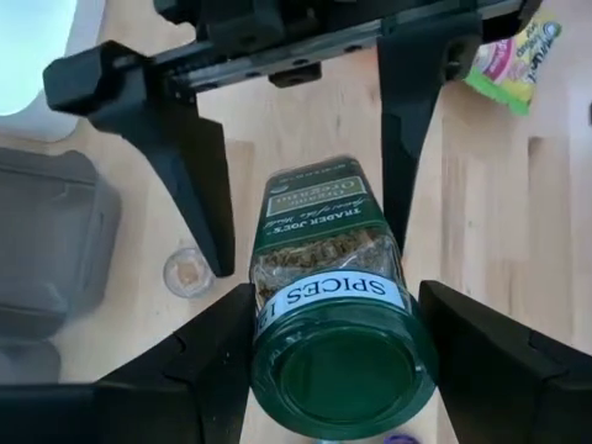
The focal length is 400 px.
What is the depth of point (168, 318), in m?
0.35
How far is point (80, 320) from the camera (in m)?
0.35
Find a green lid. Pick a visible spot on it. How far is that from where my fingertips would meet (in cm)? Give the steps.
Where the fingertips would meet: at (335, 295), depth ≈ 11.0 cm
Green lid: at (345, 358), depth ≈ 8.4 cm
Ahead = object depth − fingertip depth = 8.4 − 11.0 = -2.6 cm
Right of the fingertips ≈ 0.0 cm
Down from the fingertips ≈ 0.9 cm
Total distance = √(ahead² + right² + down²) = √((-2.6)² + 0.0² + 0.9²) = 2.8 cm
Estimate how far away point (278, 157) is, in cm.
38.3
